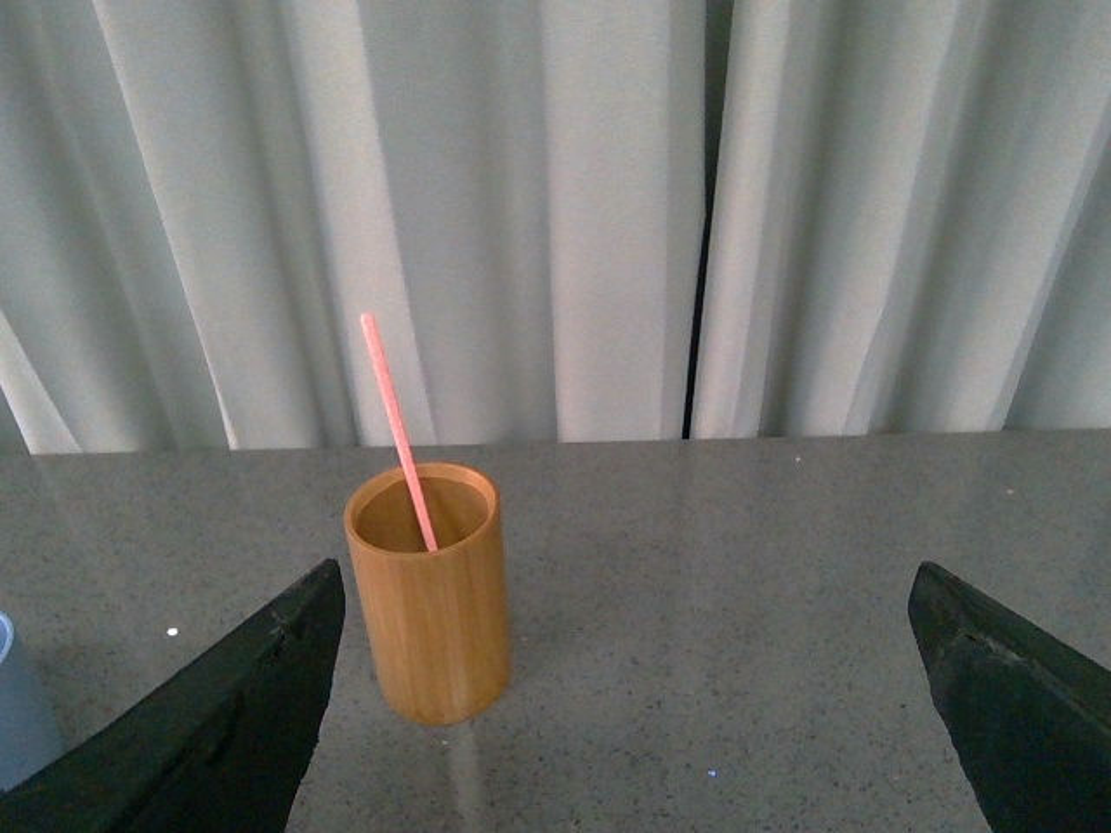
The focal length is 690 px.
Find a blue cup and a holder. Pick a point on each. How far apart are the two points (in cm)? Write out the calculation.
Blue cup: pixel (23, 721), depth ~ 33.6 cm
Holder: pixel (429, 590), depth ~ 34.0 cm
Difference across the image ~ 20.9 cm
Depth difference = 34.0 - 33.6 = 0.4 cm
Distance = sqrt(difference across the image**2 + depth difference**2) = sqrt(20.9**2 + 0.4**2) = 20.9 cm
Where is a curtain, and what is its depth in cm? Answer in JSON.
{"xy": [702, 226], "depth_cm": 58.7}
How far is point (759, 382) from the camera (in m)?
0.66
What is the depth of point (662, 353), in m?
0.62
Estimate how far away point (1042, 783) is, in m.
0.08
